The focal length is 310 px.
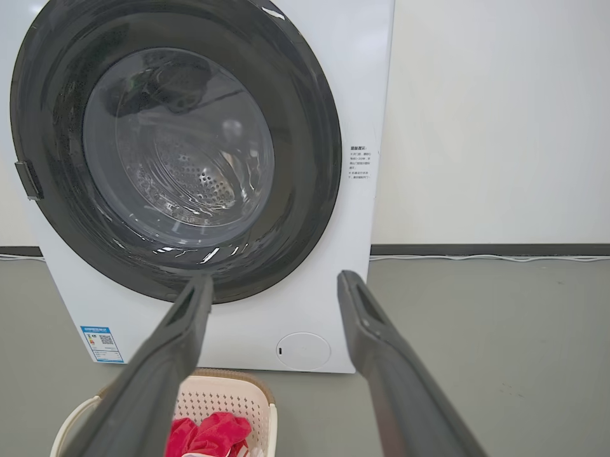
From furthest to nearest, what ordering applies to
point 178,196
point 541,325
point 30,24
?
point 541,325
point 178,196
point 30,24

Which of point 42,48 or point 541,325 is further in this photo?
point 541,325

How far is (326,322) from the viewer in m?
0.603

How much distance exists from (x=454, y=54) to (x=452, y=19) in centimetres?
8.2

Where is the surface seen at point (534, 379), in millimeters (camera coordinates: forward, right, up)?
(652, 466, -309)

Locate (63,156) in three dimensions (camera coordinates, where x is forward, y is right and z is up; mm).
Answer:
(468, -386, 117)

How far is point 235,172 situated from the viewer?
20.74 inches

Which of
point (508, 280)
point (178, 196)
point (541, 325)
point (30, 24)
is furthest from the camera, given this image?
point (508, 280)

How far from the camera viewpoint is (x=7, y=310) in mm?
903

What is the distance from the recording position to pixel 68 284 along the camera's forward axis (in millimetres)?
580

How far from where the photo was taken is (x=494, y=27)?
0.867 metres

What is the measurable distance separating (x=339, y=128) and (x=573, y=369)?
2.315 feet

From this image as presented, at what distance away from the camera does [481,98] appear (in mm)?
936

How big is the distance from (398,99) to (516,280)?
643 mm

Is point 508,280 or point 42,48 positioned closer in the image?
point 42,48

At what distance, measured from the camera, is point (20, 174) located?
45.1 cm

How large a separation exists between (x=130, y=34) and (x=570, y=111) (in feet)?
3.639

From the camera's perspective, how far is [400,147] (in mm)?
1001

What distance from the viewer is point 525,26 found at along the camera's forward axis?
2.838 ft

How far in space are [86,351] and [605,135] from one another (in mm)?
1571

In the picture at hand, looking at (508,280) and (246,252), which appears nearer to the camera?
(246,252)

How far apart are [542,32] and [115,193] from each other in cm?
108.6

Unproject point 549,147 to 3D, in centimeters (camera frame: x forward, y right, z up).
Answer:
(99.2, 71.0, 23.4)
